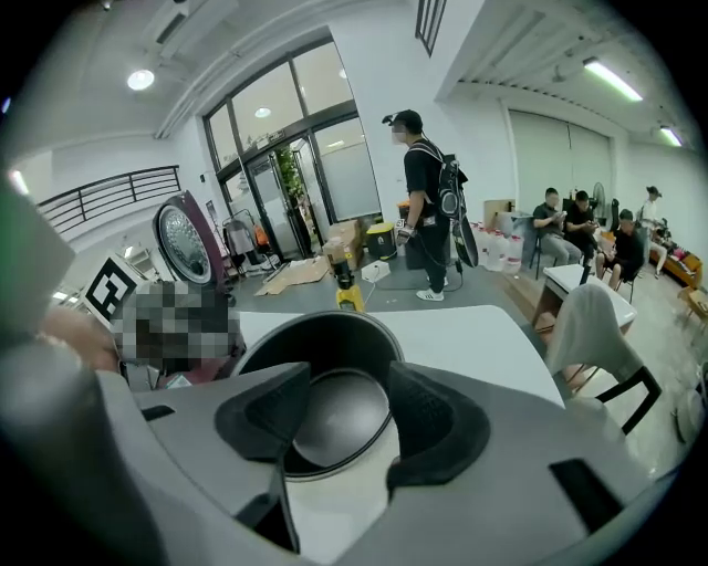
- If I drew a straight line from the surface at (245, 265) to the surface at (301, 261), how long would it be?
a. 1.00 meters
b. 0.41 meters
c. 1.55 meters
d. 0.64 meters
- c
- is the camera less than 5 meters away from the surface at (301, 261)
a. No
b. Yes
- b
- Which of the surface at (245, 265) and the surface at (352, 198) is at the greater distance from the camera?
a. the surface at (352, 198)
b. the surface at (245, 265)
- b
- how far away is the surface at (336, 237) from the camera in this shot
a. 4.35 meters
b. 1.44 meters
c. 2.50 meters
d. 7.57 meters
- c
- How far from the camera would you say the surface at (488, 357) is?
a. 0.18 meters
b. 0.26 meters
c. 0.12 meters
- b
- At what distance from the camera does the surface at (241, 190) appear?
a. 0.65 meters
b. 3.10 meters
c. 6.74 meters
d. 1.42 meters
- b
- Could you estimate how far the surface at (231, 150) is from the camera?
a. 2.68 meters
b. 9.31 meters
c. 4.99 meters
- a
